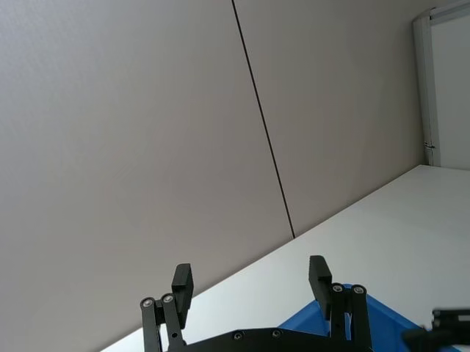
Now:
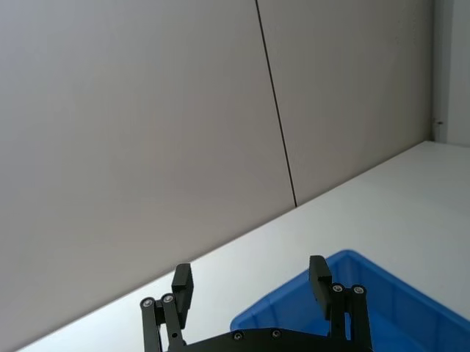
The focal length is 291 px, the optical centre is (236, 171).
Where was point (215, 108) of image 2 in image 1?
[209, 143]
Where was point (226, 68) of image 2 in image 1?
[218, 104]
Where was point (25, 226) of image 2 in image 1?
[18, 269]
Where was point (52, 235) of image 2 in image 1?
[46, 277]
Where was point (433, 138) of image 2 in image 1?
[427, 162]
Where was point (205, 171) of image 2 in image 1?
[201, 205]
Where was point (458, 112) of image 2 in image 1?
[449, 136]
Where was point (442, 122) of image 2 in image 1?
[434, 147]
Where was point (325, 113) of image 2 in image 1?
[318, 142]
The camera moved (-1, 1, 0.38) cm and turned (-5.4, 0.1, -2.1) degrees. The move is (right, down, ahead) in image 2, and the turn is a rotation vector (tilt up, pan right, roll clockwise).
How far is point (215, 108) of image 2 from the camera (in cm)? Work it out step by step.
Match in image 1: (209, 143)
Lens distortion: small
Without the rotation = (209, 143) rotated by (5.4, -0.1, 2.1) degrees = (210, 114)
Disparity in y = 114 − 108 = 6 px, too small to triangulate
Estimated depth ≈ 48.8 cm
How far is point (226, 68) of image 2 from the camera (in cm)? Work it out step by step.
Match in image 1: (218, 104)
Lens distortion: small
Without the rotation = (218, 104) rotated by (5.4, -0.1, 2.1) degrees = (220, 74)
Disparity in x = 220 − 226 = -6 px, too small to triangulate
Estimated depth ≈ 47.9 cm
